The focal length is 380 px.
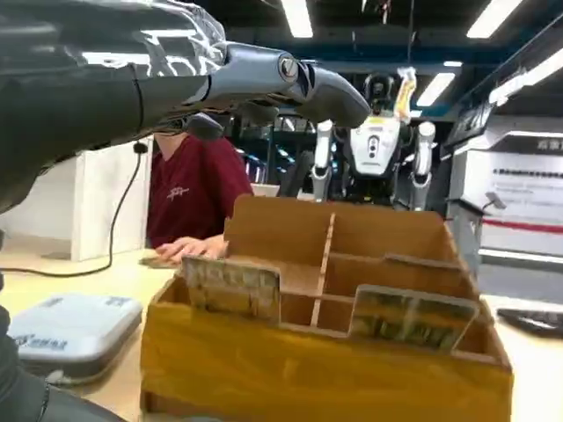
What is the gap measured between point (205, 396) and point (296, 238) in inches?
6.83

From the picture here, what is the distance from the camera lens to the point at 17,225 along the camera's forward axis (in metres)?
0.802

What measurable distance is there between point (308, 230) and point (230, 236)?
0.254ft

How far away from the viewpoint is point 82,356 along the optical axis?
24.5 cm

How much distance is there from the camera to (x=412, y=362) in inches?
7.77

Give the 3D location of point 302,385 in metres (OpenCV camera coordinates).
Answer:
(0.011, 0.097, 0.209)

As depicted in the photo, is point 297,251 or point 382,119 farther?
point 382,119

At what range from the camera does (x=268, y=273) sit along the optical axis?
7.64 inches

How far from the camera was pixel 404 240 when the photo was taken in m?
0.344

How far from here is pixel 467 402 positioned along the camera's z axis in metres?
0.193

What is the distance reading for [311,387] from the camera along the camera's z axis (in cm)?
20.8

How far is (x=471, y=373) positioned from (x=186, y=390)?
6.25 inches

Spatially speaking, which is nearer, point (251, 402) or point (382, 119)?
point (251, 402)

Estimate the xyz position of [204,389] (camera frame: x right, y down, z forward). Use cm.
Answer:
(-4.6, 10.6, 22.1)

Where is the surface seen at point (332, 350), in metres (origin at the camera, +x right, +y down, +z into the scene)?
(0.027, 0.076, 0.205)

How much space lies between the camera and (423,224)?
0.339 m

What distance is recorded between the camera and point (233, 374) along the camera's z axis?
21.6cm

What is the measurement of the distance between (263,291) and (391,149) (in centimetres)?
216.5

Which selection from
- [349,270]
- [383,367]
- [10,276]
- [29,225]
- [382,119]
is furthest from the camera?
[382,119]

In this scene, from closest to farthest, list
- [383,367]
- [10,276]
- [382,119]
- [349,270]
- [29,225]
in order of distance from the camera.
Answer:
[383,367] < [349,270] < [10,276] < [29,225] < [382,119]

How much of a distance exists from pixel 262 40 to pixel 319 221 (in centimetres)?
412.4

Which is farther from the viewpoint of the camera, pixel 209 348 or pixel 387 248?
pixel 387 248

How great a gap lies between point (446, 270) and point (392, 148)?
6.809 ft
